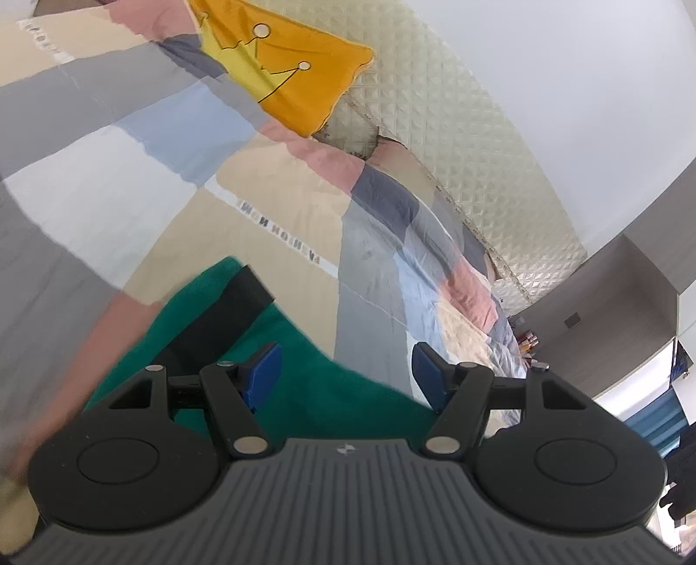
How far from the camera would you say the quilted cream headboard at (456, 152) is, in cm? No need to be exact.

101

From the camera's viewpoint, is the patchwork bedspread at (269, 182) closer in than the yellow pillow at (282, 74)?

yes

What's the distance from my viewpoint to the spot at pixel (250, 174), in cm? No need to be exact.

48

